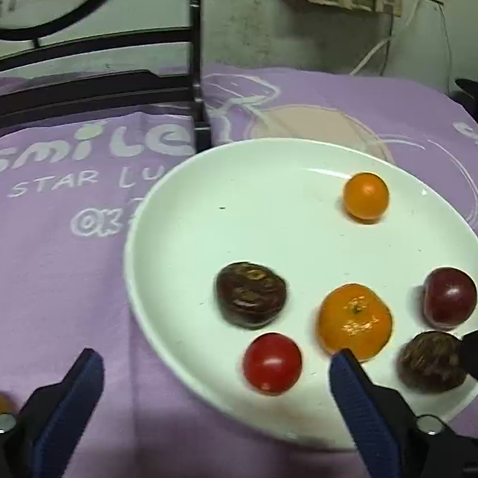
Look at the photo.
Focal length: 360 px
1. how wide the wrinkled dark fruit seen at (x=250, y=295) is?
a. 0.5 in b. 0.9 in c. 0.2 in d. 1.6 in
d. 1.6 in
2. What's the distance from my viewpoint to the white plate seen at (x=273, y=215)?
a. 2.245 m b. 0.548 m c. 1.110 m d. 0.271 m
d. 0.271 m
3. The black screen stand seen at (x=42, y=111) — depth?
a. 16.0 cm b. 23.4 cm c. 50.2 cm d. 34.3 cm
d. 34.3 cm
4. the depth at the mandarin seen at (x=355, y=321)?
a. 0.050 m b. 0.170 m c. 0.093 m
b. 0.170 m
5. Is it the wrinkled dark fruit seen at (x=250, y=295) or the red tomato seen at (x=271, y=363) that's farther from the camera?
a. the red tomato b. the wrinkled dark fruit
b. the wrinkled dark fruit
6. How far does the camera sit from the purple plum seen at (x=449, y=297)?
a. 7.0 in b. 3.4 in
a. 7.0 in
